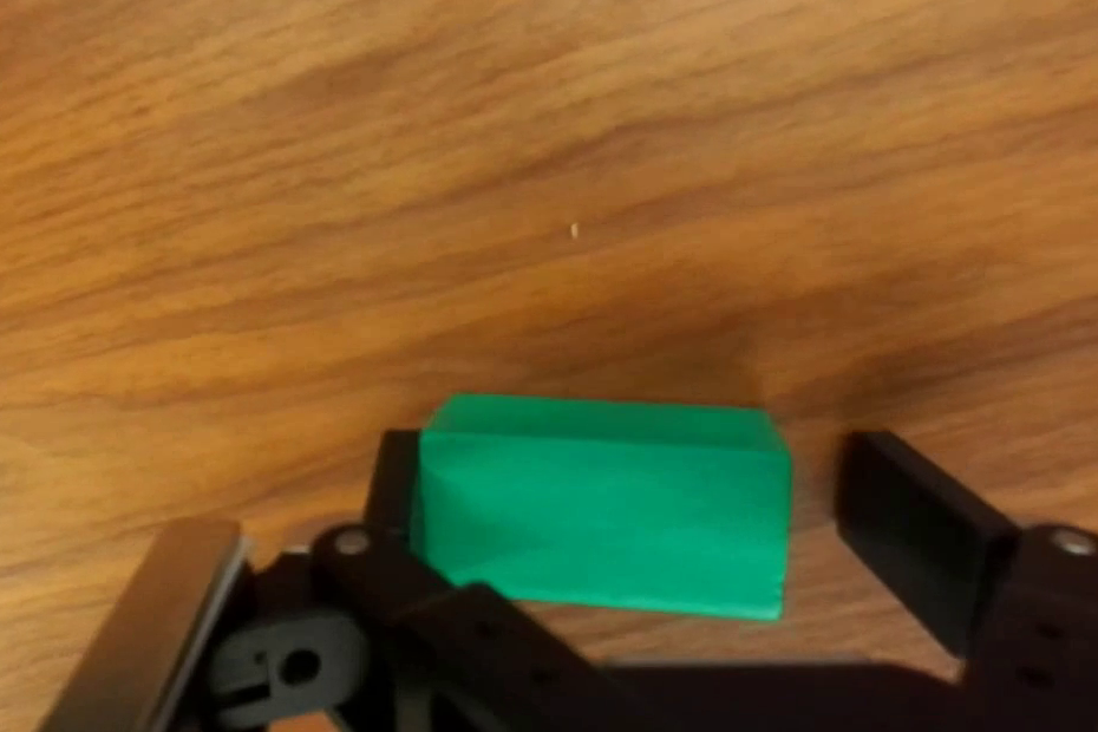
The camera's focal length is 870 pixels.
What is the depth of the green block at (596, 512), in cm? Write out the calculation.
Real span ≈ 3.7 cm
Endpoints: (589, 605), (605, 402)
Span in the image = √((605 − 589)² + (605 − 402)²) = 204 px
Distance = focal length × real span / span in the image = 870 × 3.7 / 204 = 15.8 cm
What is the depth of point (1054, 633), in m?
0.09
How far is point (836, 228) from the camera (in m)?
0.15
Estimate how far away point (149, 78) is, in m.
0.17
